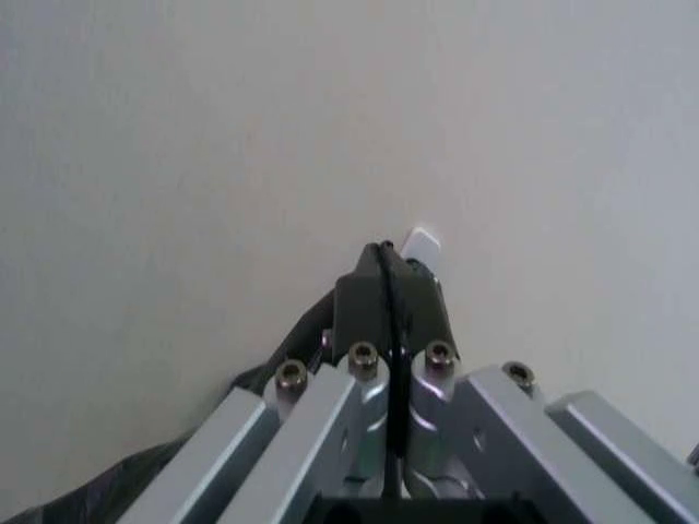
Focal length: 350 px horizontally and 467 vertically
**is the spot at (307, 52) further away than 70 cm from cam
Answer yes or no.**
no

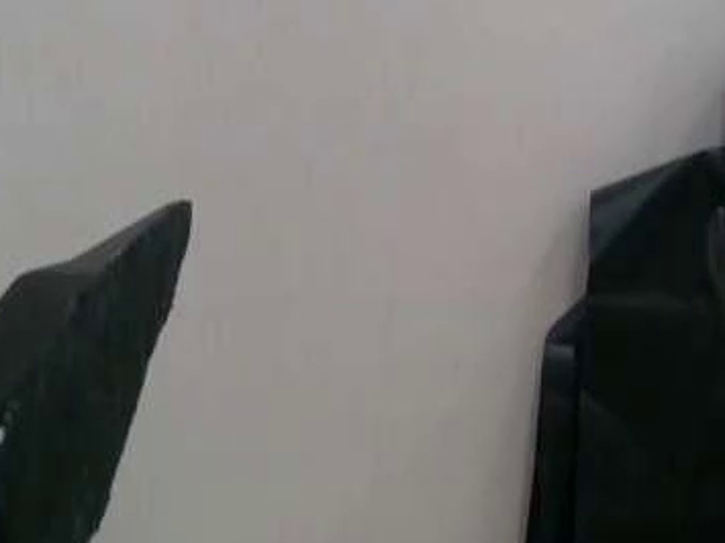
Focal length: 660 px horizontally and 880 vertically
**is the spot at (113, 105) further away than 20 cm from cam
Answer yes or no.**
yes

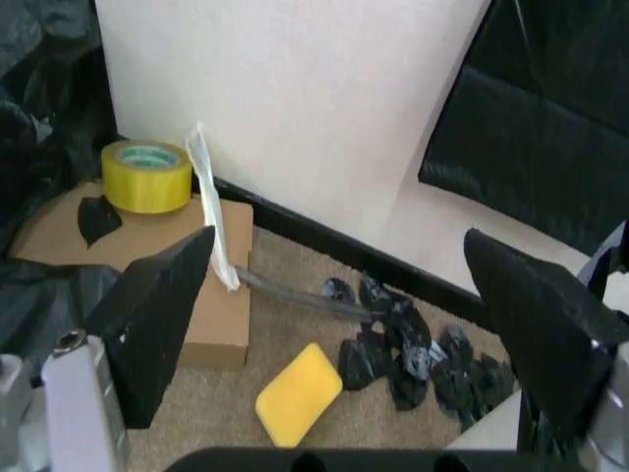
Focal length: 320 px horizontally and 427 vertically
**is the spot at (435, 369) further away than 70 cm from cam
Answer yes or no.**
no

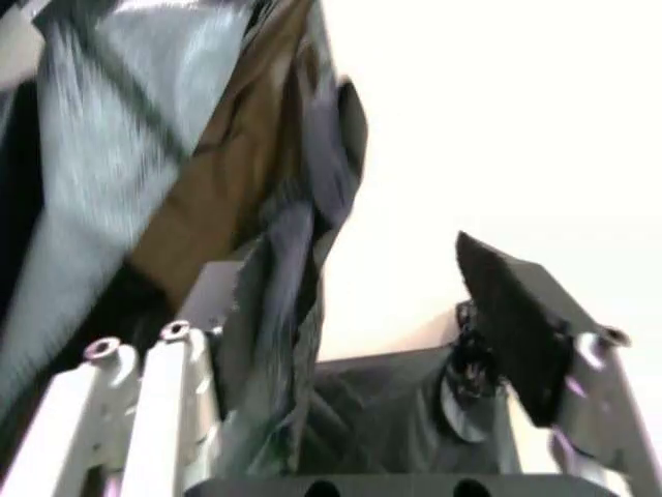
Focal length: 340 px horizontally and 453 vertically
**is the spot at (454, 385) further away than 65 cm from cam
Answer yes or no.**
no

